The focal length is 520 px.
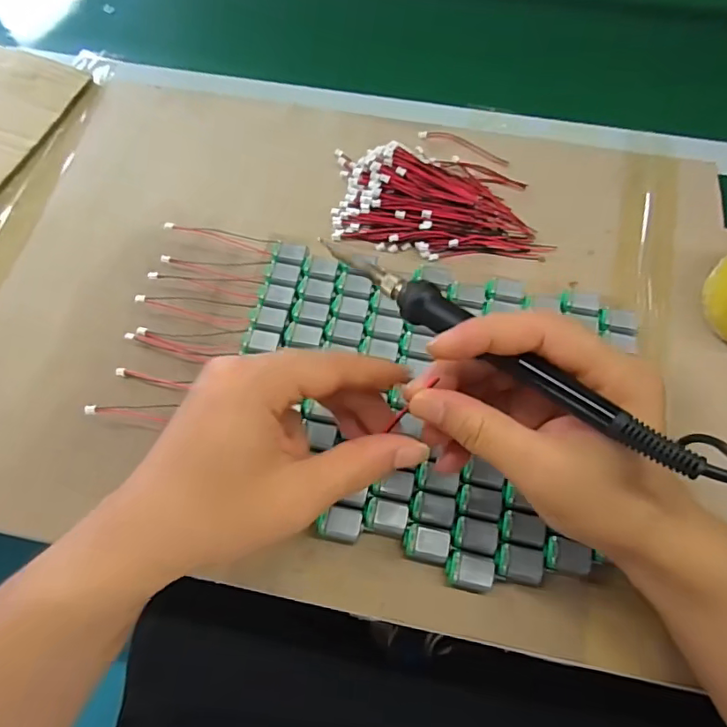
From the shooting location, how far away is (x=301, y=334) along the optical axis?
1.192 feet

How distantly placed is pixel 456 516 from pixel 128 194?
369 millimetres

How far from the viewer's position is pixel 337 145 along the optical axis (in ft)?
1.482

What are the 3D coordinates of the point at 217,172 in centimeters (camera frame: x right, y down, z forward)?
(-12.6, -16.5, 44.4)

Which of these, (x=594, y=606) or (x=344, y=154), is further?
(x=344, y=154)

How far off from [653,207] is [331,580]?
384 mm

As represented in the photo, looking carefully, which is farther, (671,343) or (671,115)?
(671,115)

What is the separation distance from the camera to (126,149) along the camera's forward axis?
1.506 feet

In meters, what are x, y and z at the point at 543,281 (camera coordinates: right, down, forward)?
(0.138, -0.063, 0.397)

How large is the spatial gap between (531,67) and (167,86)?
0.944 meters

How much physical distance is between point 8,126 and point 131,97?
0.362 ft

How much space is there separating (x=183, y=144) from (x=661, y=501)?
1.480 feet

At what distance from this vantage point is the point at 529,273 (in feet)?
1.305

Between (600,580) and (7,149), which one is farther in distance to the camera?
(7,149)

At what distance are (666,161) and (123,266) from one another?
46.4 cm

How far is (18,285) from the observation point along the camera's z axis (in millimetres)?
402

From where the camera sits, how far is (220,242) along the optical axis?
41.1cm

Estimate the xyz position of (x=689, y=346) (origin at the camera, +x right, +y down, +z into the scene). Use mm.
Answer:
(234, -12, 370)

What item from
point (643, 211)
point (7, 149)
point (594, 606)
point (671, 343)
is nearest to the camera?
point (594, 606)

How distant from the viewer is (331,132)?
45.9 cm

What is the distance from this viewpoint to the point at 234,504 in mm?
206

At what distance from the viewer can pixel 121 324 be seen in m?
0.383

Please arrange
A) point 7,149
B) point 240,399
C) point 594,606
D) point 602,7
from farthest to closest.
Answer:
point 602,7
point 7,149
point 594,606
point 240,399
